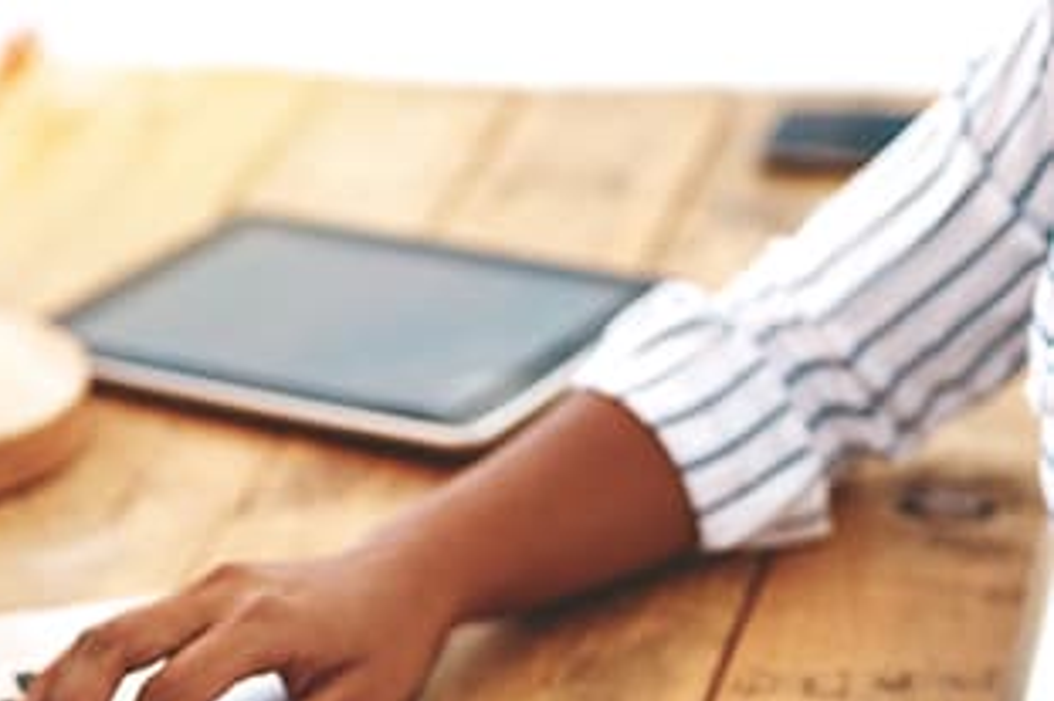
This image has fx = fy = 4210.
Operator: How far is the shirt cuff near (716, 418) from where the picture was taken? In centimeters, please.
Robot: about 163.1cm
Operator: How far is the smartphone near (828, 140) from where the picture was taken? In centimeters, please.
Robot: about 196.0cm
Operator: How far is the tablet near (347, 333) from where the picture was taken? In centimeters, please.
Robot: about 176.9cm
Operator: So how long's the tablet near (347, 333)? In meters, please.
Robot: about 0.223m
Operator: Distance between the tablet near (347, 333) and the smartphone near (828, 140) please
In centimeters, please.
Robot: about 31.6cm
